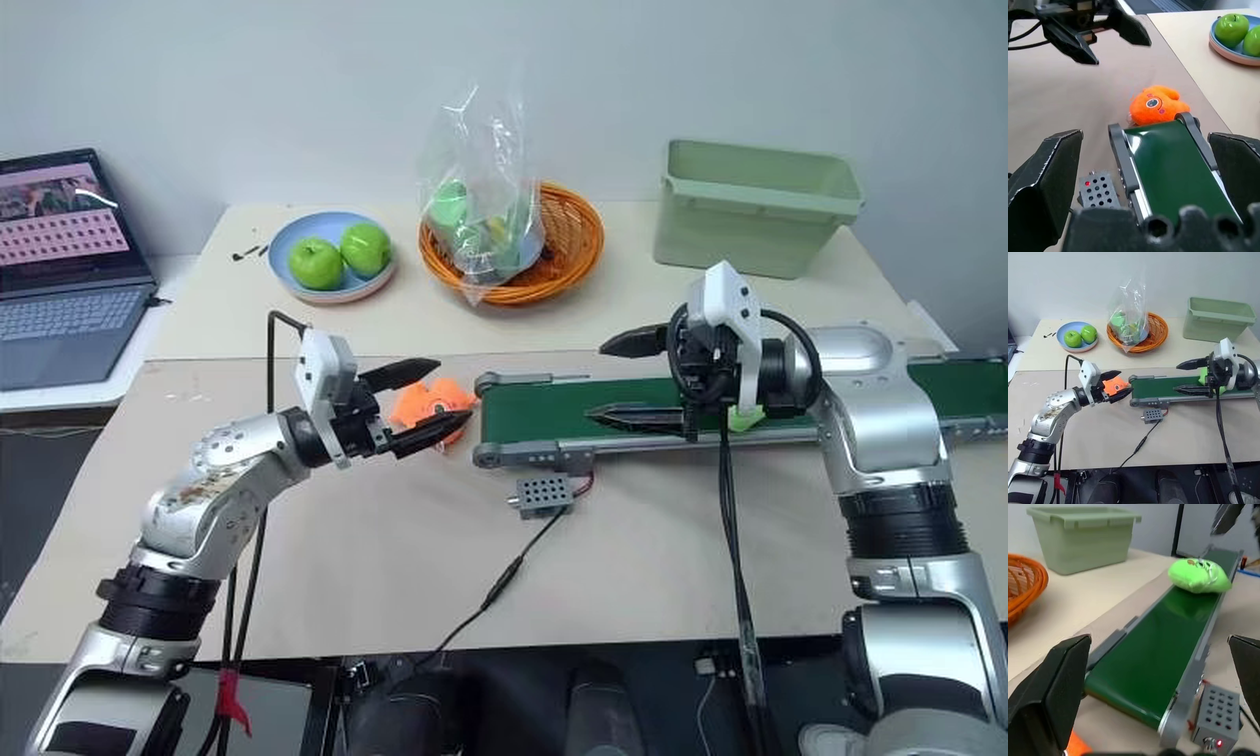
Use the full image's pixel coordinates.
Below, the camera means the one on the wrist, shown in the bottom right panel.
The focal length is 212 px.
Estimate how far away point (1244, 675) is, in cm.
8.9
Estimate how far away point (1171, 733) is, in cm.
16.1
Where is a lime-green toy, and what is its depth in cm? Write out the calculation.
Location: (1199, 575)
Endpoints: (1168, 575), (1228, 575)
Size in pixels = 1228 - 1168 = 60 px
Real size ≈ 9.3 cm
Depth = focal length × real size / size in pixels = 212 × 9.3 / 60 = 32.9 cm
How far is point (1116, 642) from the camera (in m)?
0.236
